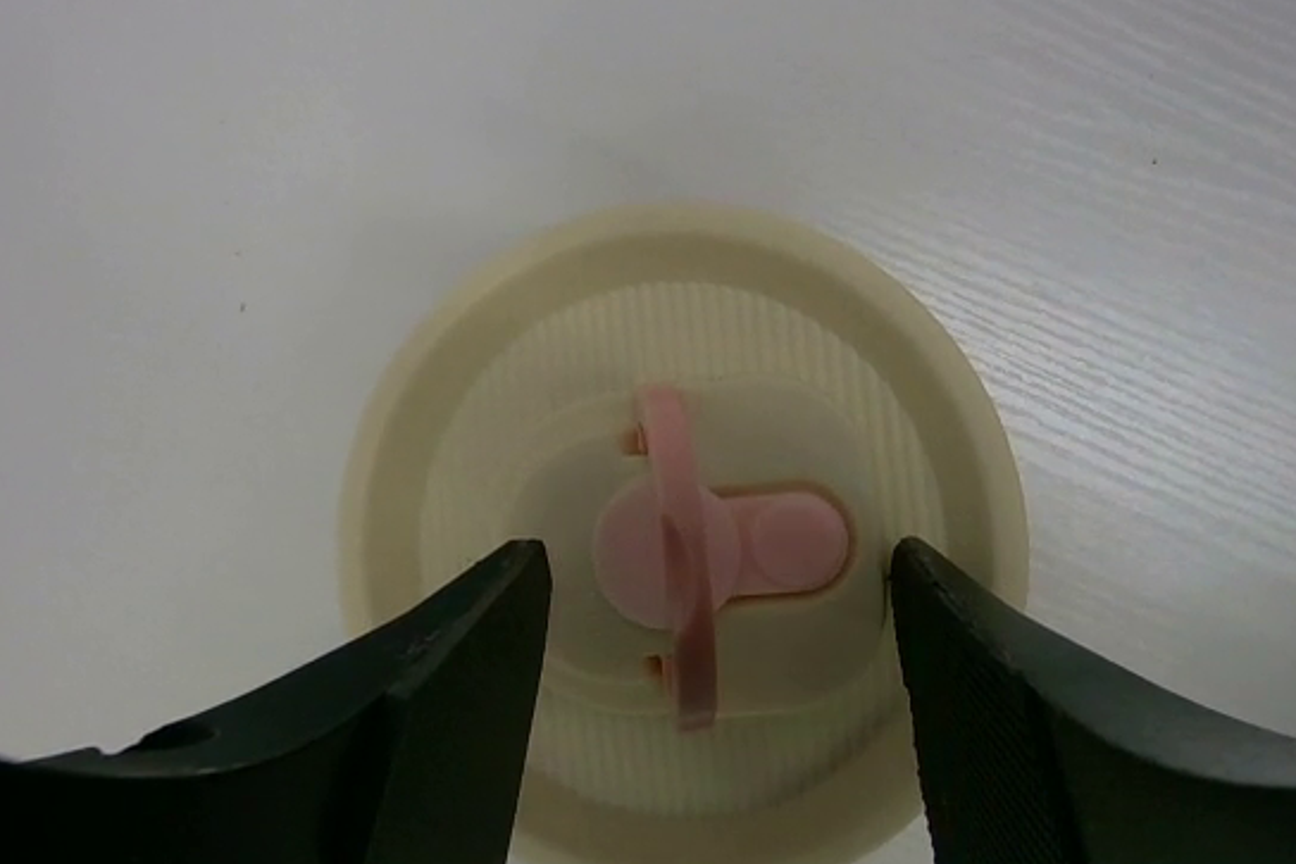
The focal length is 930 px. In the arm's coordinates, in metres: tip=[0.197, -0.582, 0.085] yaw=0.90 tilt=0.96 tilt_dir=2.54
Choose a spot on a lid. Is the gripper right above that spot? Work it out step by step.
Lid: at (699, 398)
Going straight down, the gripper lands at: (713, 554)
Gap right in the image ≈ -0.002 m
Gap up in the image ≈ 0.025 m
Image right, in the arm's axes = (cos(yaw), sin(yaw)) = (cos(0.90), sin(0.90)) = (0.622, 0.783)
Image up, in the arm's axes = (-sin(yaw), cos(yaw)) = (-0.783, 0.622)
Move = gap right × image right + gap up × image up = -0.002 × (0.622, 0.783) + 0.025 × (-0.783, 0.622) = (-0.021, 0.014) m
Goal = tip + move = (0.197, -0.582) + (-0.021, 0.014) = (0.176, -0.568) m
Distance to move = √((-0.021)² + 0.014²) = 0.025 m
Lined up (within 0.02 m)? 0.025 ≥ 0.02, so no
